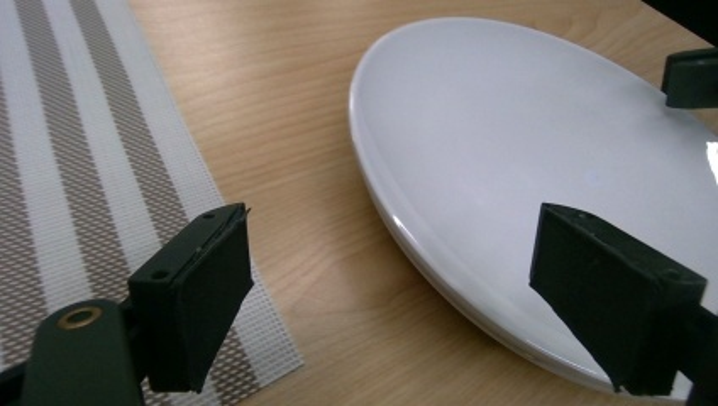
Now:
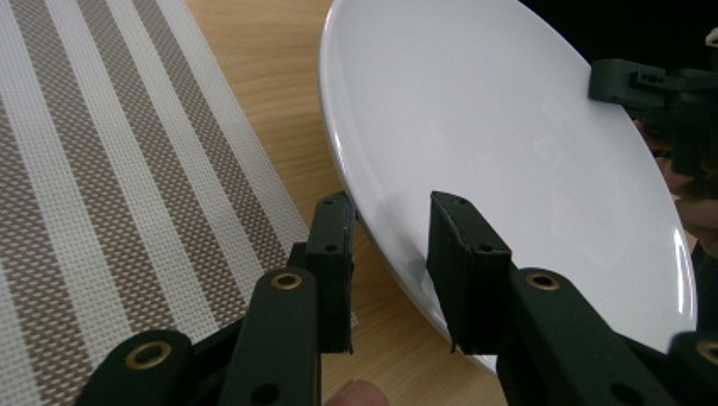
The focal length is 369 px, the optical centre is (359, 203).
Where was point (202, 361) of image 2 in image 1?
on the gripper
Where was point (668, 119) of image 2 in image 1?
out of view
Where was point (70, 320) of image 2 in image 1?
out of view
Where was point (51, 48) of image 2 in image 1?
out of view
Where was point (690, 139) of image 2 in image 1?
out of view
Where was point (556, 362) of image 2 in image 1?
on the gripper
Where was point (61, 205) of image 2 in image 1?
out of view
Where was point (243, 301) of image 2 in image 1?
hidden
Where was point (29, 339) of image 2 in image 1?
out of view
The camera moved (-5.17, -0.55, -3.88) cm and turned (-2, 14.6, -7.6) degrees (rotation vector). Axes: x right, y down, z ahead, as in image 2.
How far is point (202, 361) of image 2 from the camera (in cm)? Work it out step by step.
Same point in image 1: it moves with the camera, so can't triangulate
Depth by eye ≈ 6.3 cm
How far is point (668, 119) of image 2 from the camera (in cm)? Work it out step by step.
Same point in image 1: out of view, so can't triangulate
Depth by eye ≈ 23.1 cm
